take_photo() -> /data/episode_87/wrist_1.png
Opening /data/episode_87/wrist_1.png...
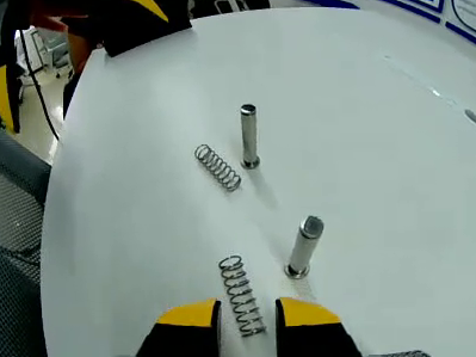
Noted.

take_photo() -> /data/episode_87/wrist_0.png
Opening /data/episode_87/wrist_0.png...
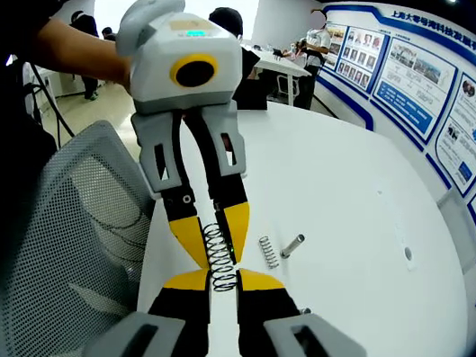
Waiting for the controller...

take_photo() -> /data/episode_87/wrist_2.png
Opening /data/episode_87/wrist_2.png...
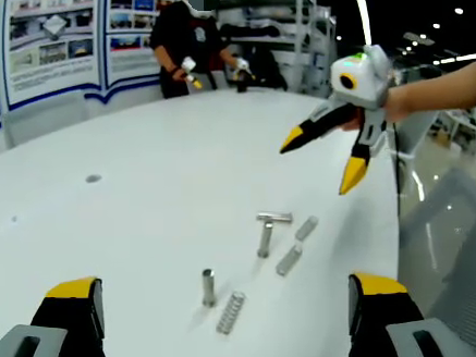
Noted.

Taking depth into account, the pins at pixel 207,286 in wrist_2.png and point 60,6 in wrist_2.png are 237.5 centimetres apart.
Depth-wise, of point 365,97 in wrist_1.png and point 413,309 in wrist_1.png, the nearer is point 413,309 in wrist_1.png.
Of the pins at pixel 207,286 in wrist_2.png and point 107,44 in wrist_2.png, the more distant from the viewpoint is point 107,44 in wrist_2.png.
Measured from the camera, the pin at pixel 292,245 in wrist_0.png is 25.7 centimetres away.
